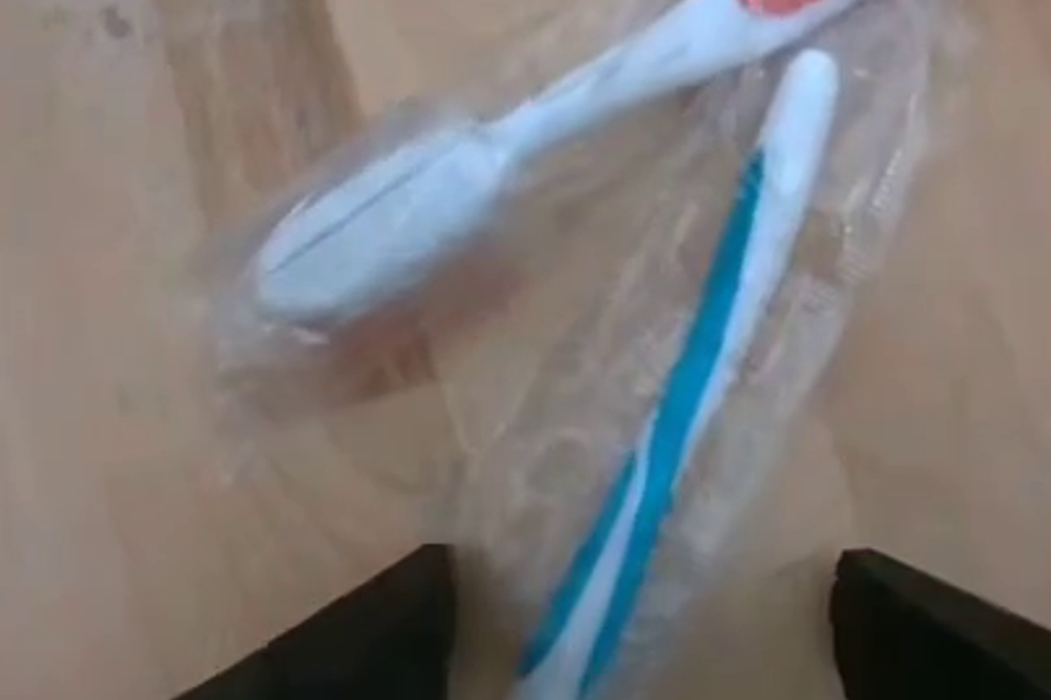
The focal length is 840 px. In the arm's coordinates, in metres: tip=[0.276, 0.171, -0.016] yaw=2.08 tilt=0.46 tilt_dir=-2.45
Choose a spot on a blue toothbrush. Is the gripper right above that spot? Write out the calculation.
Blue toothbrush: at (669, 430)
Spot straight below the gripper: (636, 577)
Offset right in the picture ≈ 0.003 m
Offset up in the picture ≈ 0.016 m
Picture right, in the arm's axes = (cos(yaw), sin(yaw)) = (cos(2.08), sin(2.08)) = (-0.487, 0.873)
Picture up, in the arm's axes = (-sin(yaw), cos(yaw)) = (-0.873, -0.487)
Move = offset right × picture right + offset up × picture up = 0.003 × (-0.487, 0.873) + 0.016 × (-0.873, -0.487) = (-0.015, -0.005) m
Goal = tip + move = (0.276, 0.171) + (-0.015, -0.005) = (0.261, 0.166) m
Distance to move = √((-0.015)² + (-0.005)²) = 0.016 m
Lined up (within 0.02 m)? 0.016 < 0.02, so yes
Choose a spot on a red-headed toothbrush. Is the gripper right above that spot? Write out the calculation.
Red-headed toothbrush: at (500, 144)
Spot straight below the gripper: (636, 577)
Offset right in the picture ≈ -0.013 m
Offset up in the picture ≈ 0.044 m
Picture right, in the arm's axes = (cos(yaw), sin(yaw)) = (cos(2.08), sin(2.08)) = (-0.487, 0.873)
Picture up, in the arm's axes = (-sin(yaw), cos(yaw)) = (-0.873, -0.487)
Move = offset right × picture right + offset up × picture up = -0.013 × (-0.487, 0.873) + 0.044 × (-0.873, -0.487) = (-0.032, -0.033) m
Goal = tip + move = (0.276, 0.171) + (-0.032, -0.033) = (0.244, 0.138) m
Distance to move = √((-0.032)² + (-0.033)²) = 0.046 m
Lined up (within 0.02 m)? 0.046 ≥ 0.02, so no
